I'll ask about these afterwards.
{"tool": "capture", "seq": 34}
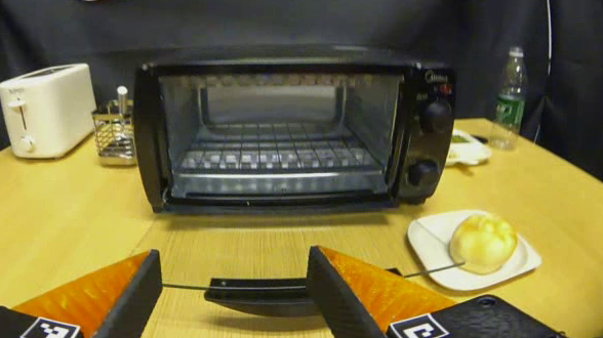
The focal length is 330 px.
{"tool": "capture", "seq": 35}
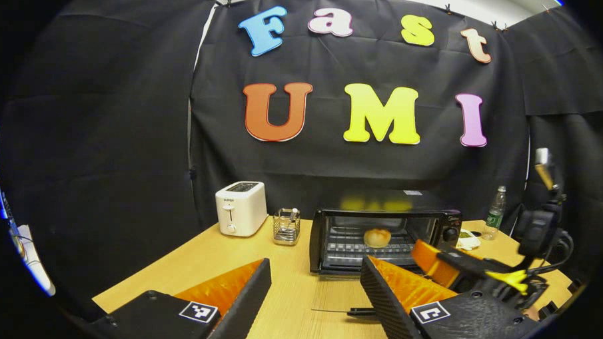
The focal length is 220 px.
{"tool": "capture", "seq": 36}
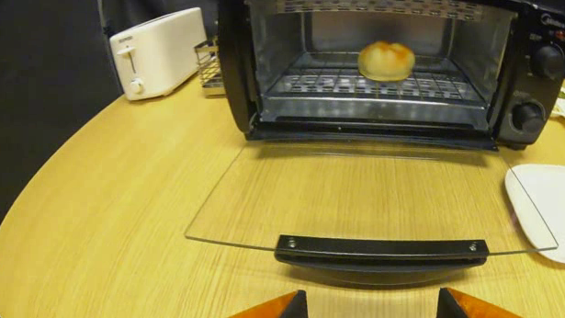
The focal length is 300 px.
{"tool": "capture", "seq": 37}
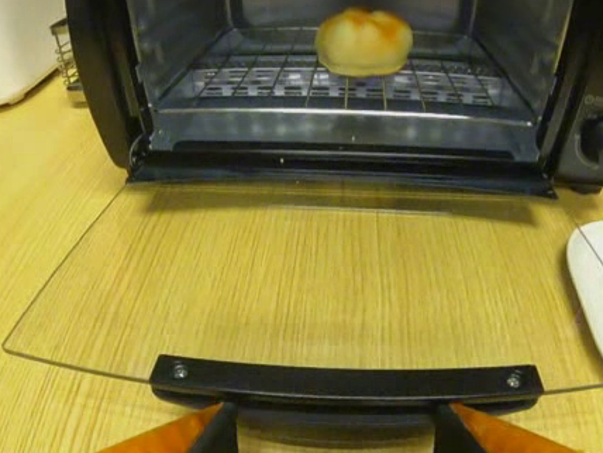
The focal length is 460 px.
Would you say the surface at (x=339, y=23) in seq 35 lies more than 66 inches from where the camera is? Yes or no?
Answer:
No
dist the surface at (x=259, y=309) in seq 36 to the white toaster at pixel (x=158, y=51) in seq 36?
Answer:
Somewhere around 19.2 inches.
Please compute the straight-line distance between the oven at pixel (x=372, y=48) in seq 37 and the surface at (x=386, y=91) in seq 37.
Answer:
~1.4 inches
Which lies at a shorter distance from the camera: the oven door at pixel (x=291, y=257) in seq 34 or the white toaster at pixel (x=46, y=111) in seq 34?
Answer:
That's the oven door.
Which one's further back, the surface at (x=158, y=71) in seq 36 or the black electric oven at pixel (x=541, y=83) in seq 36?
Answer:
The surface at (x=158, y=71) in seq 36 is more distant.
